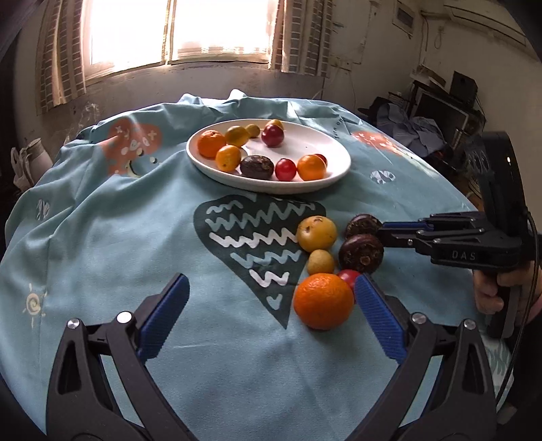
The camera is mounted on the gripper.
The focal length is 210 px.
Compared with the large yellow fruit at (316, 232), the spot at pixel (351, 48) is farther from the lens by 29.6 inches.
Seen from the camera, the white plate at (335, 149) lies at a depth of 13.3 inches.
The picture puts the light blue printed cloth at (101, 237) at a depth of 6.6 inches.
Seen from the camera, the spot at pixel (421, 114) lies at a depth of 43.9 inches.
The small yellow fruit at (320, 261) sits 6.8 inches from the camera.
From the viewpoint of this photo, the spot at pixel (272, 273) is 7.1 inches away.
